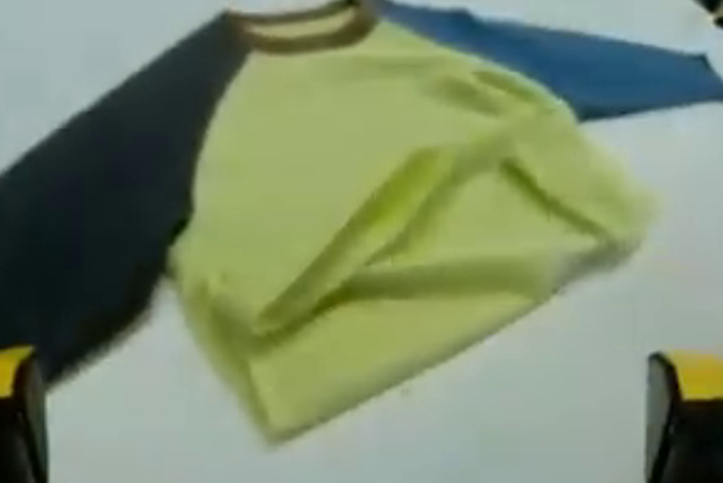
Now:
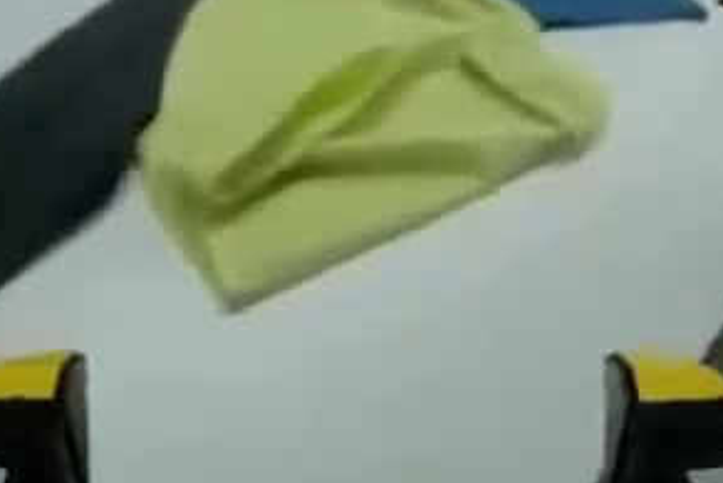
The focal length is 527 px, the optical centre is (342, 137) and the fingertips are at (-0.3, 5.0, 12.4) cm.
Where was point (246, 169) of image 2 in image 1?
[291, 298]
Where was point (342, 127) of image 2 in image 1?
[388, 245]
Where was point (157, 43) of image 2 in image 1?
[186, 135]
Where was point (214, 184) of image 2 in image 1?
[257, 315]
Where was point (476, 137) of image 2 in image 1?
[523, 251]
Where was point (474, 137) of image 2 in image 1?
[520, 251]
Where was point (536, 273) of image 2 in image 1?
[578, 391]
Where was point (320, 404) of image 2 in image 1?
out of view
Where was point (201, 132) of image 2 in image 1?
[241, 249]
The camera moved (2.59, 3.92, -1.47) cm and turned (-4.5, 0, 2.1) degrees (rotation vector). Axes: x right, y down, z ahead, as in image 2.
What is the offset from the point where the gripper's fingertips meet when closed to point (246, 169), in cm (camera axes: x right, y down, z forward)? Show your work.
In image 1: (291, 298)
Lens distortion: small
Corrected for the turn = (291, 298) rotated by (4.5, 0, -2.1) degrees = (297, 255)
Disparity in y = 255 - 169 = 86 px
Pixels from centre = 255 - 137 = 118 px
Depth = (focal length · move down - pixels from centre · move ahead) / disparity = (527 · 3.92 - 118 · (-1.47)) / 86 = (2065.84 - (-173.46)) / 86 = 2239.3 / 86 = 26.0 cm
Right of the camera = (x - centre x) · depth / focal length = (246 - 342) · 26.0 / 527 = -4.7 cm
Down from the camera = (y - centre y) · depth / focal length = (169 - 137) · 26.0 / 527 = 1.6 cm
Offset = (right, down, depth) - fingertips = (-4.7, 1.6, 26.0) - (-0.3, 5.0, 12.4) = (-4.4, -3.4, 13.6) cm
Between the fingers? no
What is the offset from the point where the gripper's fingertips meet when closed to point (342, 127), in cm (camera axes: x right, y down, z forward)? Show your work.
In image 1: (388, 245)
Lens distortion: small
Corrected for the turn = (388, 245) rotated by (4.5, 0, -2.1) degrees = (391, 201)
Disparity in y = 201 - 127 = 74 px
Pixels from centre = 201 - 137 = 64 px
Depth = (focal length · move down - pixels from centre · move ahead) / disparity = (527 · 3.92 - 64 · (-1.47)) / 74 = (2065.84 - (-94.08)) / 74 = 2159.92 / 74 = 29.2 cm
Right of the camera = (x - centre x) · depth / focal length = (342 - 342) · 29.2 / 527 = 0.0 cm
Down from the camera = (y - centre y) · depth / focal length = (127 - 137) · 29.2 / 527 = -0.6 cm
Offset = (right, down, depth) - fingertips = (0.0, -0.6, 29.2) - (-0.3, 5.0, 12.4) = (0.3, -5.6, 16.8) cm
Between the fingers? no
